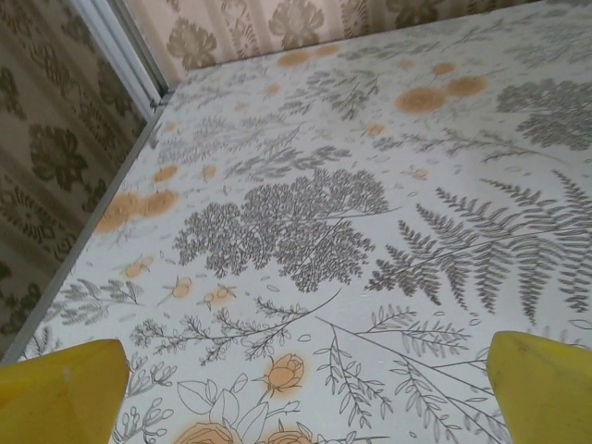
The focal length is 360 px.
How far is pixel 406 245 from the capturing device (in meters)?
0.22

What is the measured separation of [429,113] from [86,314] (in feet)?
0.99

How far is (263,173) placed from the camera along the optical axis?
0.977 ft

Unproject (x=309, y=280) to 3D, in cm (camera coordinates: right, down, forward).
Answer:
(0.6, 3.5, 21.9)

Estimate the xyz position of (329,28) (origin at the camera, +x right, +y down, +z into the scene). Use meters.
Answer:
(0.038, -0.240, 0.442)

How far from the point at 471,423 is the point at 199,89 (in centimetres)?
42.3

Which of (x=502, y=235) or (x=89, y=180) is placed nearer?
(x=502, y=235)

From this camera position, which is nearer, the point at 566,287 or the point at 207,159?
the point at 566,287

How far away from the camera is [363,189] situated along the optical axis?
25.9 cm

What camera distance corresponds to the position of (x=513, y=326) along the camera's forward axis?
0.17 m

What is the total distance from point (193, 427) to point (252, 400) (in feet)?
0.10

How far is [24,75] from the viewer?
0.34 meters

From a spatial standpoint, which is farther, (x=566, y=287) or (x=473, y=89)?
(x=473, y=89)

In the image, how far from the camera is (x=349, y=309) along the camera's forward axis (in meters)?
0.20

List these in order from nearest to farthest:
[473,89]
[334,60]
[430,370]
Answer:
[430,370] < [473,89] < [334,60]

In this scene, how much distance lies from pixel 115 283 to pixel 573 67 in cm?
39.8

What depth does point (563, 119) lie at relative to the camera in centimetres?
25.8

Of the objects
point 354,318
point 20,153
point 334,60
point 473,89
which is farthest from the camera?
point 334,60

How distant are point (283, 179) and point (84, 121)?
0.902 ft

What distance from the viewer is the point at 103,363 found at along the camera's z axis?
0.281 feet

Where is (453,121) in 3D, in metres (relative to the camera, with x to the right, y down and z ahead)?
(0.123, -0.080, 0.285)

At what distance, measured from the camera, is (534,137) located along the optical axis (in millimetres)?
253

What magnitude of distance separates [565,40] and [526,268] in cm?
26.0
